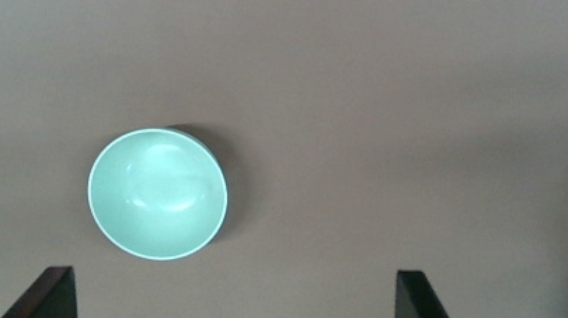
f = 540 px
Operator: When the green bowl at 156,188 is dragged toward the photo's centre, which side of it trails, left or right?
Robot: left
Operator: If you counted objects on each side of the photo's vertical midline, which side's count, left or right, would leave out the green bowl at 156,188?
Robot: right
